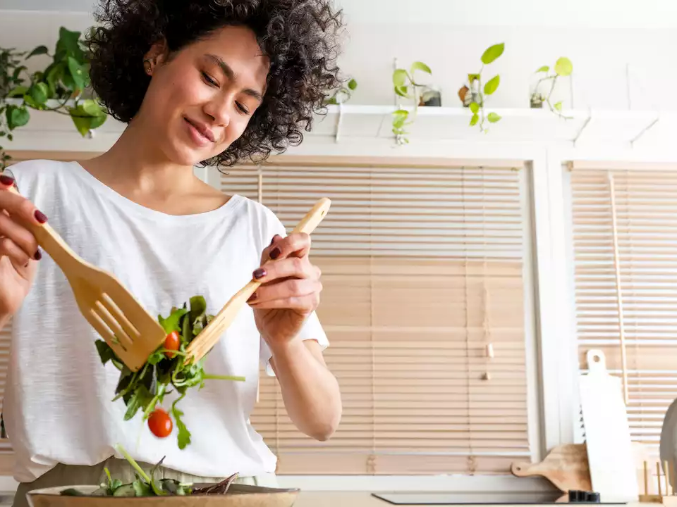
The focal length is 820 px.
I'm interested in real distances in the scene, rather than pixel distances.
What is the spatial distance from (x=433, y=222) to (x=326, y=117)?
1.56ft

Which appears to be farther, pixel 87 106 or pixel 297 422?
pixel 87 106

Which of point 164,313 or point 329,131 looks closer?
point 164,313

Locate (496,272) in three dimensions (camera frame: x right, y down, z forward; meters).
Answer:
(0.50, 0.06, 2.61)

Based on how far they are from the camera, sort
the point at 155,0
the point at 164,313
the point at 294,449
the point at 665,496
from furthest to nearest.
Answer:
the point at 294,449 → the point at 665,496 → the point at 155,0 → the point at 164,313

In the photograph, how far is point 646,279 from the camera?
2637 millimetres

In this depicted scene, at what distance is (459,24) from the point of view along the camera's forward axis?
9.03 ft

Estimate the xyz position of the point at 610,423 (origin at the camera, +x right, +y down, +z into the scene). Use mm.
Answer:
(799, 501, 2433)

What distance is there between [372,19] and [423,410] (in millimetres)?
1283

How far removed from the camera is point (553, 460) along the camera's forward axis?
2460 millimetres

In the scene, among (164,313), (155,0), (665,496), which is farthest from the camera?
(665,496)

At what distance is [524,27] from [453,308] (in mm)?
992

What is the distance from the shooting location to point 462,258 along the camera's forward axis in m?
2.61

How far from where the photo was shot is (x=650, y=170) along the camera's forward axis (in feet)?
8.86

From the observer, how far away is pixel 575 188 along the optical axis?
2.69 metres

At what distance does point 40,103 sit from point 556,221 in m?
1.62

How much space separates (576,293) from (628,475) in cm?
57

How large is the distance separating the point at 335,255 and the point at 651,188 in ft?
3.46

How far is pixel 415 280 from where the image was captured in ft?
8.46

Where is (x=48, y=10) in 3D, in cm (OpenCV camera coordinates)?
(-94, -79, 261)

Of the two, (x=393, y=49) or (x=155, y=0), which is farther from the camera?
(x=393, y=49)

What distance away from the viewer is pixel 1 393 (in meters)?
2.41

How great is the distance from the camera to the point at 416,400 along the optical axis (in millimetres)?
2517
